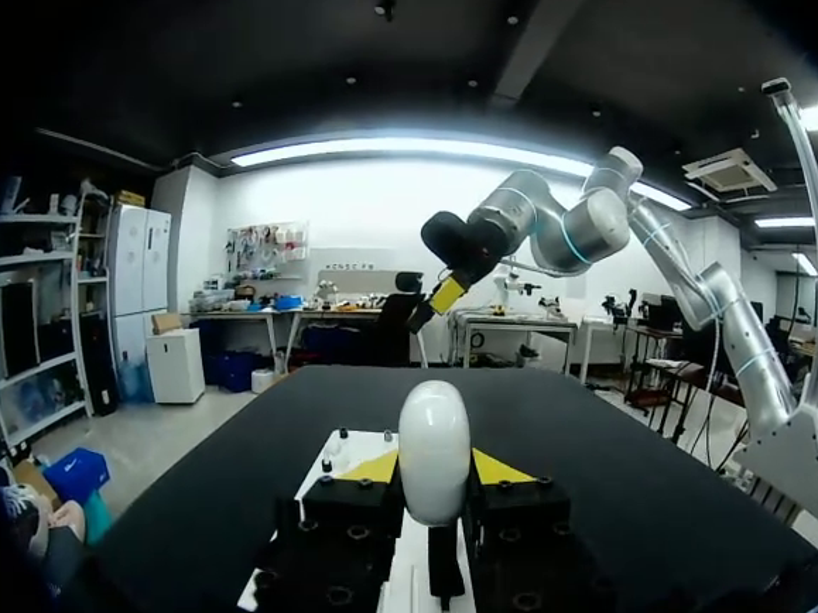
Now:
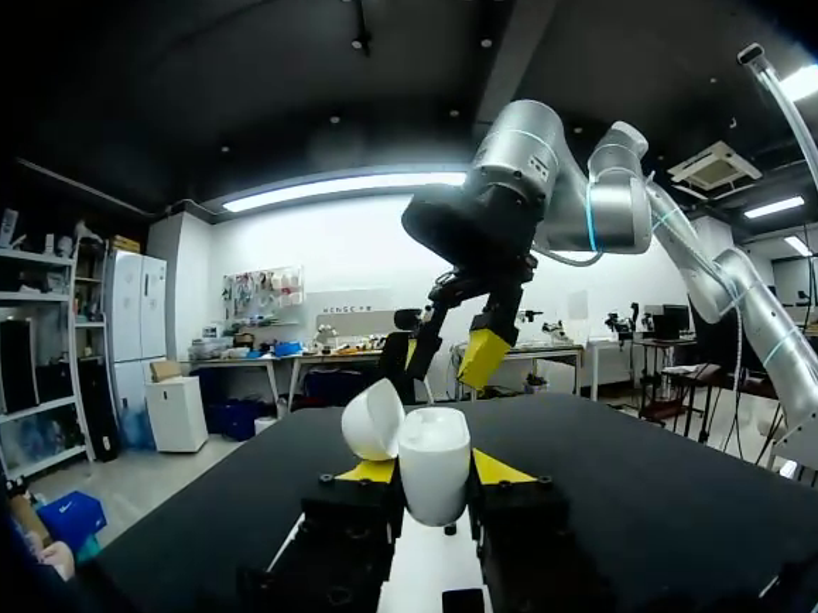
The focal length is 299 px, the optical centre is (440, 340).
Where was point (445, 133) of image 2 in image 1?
[462, 102]
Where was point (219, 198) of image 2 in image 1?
[228, 152]
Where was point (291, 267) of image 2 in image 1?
[297, 222]
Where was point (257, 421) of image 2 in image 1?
[254, 373]
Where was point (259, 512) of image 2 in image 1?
[280, 455]
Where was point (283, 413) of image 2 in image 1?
[280, 366]
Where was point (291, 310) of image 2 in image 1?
[294, 264]
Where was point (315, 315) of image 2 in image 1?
[317, 271]
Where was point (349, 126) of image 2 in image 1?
[366, 89]
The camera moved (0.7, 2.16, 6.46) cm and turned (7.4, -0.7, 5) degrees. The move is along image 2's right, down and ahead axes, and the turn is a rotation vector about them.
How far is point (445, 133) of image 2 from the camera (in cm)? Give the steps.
In image 1: (462, 102)
Lens distortion: too large to triangulate
Estimated depth: about 267.9 cm
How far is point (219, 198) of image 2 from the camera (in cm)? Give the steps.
In image 1: (228, 152)
Lens distortion: too large to triangulate
Estimated depth: about 253.3 cm
